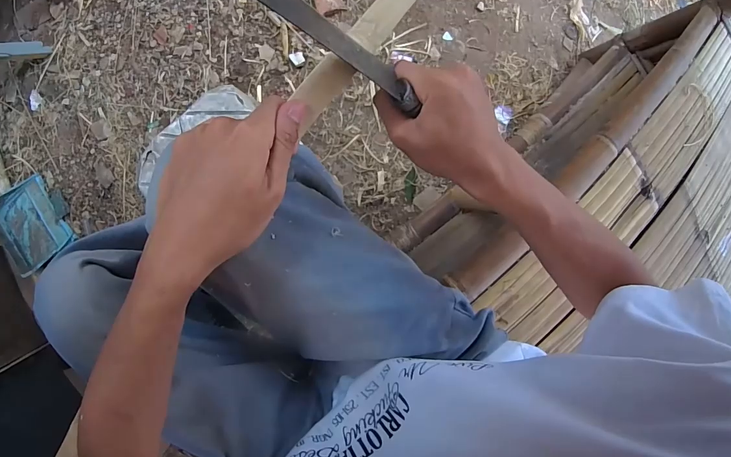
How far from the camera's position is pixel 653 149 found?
58.1cm

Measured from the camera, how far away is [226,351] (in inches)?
13.48

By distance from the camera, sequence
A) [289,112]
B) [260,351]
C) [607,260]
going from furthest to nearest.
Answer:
[260,351], [607,260], [289,112]

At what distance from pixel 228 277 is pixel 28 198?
1.30 metres

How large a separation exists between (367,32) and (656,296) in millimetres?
304

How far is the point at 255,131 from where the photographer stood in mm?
218

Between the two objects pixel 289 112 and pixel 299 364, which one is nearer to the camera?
pixel 289 112

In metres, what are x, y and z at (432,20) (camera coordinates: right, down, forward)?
(0.223, -0.668, 1.156)

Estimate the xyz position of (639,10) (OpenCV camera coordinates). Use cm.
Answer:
(117.3, -85.5, 119.4)

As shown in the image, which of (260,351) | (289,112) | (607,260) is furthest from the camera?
(260,351)

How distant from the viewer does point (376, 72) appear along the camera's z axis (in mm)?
246

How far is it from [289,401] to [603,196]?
22.02 inches

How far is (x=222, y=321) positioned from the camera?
39.4 cm

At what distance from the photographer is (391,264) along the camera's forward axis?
13.68 inches

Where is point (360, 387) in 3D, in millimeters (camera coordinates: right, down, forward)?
(-4, 146, 344)

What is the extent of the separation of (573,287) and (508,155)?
13.7cm

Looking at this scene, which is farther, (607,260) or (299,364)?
(299,364)

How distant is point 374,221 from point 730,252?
984mm

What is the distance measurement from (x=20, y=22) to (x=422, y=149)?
1.73m

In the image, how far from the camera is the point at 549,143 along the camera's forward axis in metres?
0.96

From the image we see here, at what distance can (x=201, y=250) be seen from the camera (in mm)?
210

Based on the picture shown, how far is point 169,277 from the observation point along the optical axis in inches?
8.15
